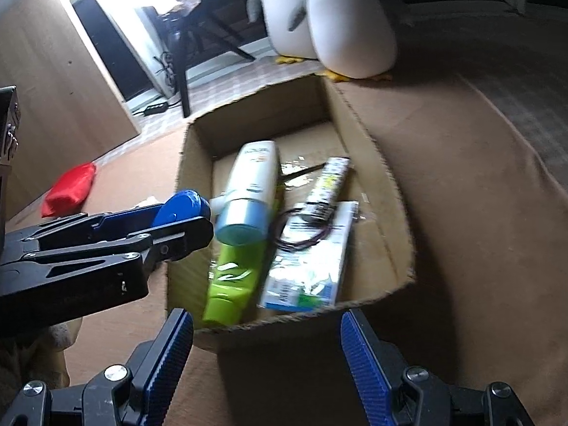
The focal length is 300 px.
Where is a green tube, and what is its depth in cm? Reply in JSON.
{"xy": [238, 271], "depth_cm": 24.6}
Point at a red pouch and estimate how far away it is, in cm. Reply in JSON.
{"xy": [70, 191], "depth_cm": 43.0}
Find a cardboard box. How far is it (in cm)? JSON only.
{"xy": [303, 114], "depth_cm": 33.7}
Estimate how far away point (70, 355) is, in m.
0.29
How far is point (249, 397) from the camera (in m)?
0.21
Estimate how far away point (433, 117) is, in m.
0.29
